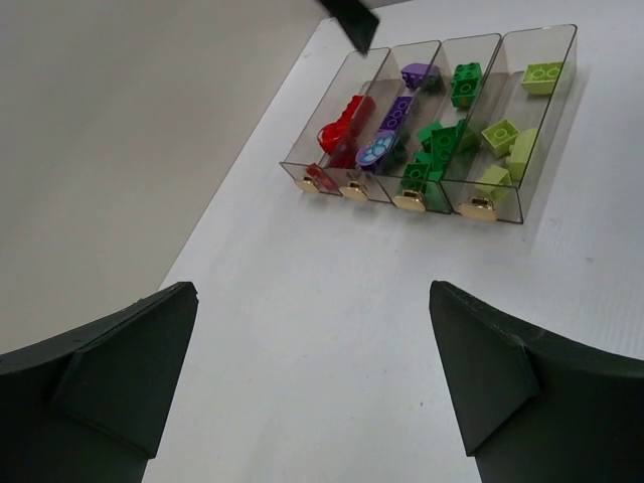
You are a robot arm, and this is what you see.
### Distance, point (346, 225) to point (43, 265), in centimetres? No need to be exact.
roughly 41 centimetres

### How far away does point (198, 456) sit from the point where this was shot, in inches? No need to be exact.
roughly 18 inches

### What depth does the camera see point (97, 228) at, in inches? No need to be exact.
roughly 22 inches

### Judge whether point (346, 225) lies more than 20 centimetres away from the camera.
yes

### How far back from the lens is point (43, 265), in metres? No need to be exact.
roughly 0.52 metres

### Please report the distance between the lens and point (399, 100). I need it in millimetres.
roughly 563 millimetres

